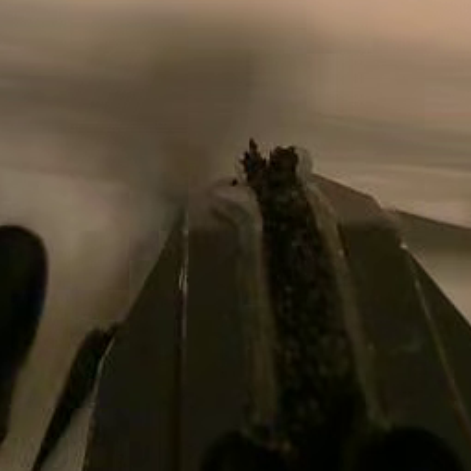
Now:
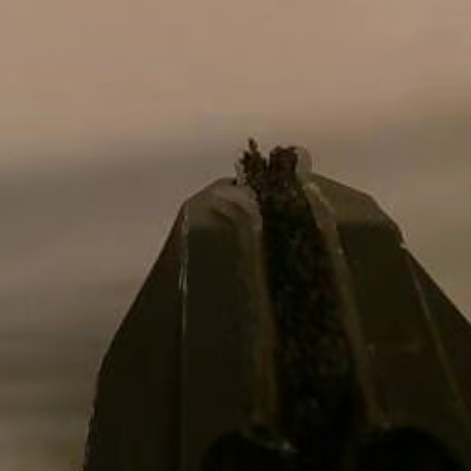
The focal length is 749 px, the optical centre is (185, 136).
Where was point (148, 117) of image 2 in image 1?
out of view
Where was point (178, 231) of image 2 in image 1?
on the gripper
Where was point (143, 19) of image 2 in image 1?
out of view
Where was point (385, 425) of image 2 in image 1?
on the gripper
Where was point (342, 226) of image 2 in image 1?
on the gripper
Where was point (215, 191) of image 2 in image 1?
on the gripper
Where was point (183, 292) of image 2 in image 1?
on the gripper
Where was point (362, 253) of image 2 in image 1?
on the gripper
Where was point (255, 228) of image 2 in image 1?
on the gripper
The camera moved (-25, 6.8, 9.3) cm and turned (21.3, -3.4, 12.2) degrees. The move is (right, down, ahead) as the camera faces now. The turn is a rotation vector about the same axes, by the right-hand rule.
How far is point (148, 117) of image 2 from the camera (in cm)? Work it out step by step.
Match in image 1: out of view, so can't triangulate
Estimated depth ≈ 14.4 cm
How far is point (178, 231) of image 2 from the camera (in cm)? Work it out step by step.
Match in image 1: it moves with the camera, so can't triangulate
Estimated depth ≈ 8.1 cm
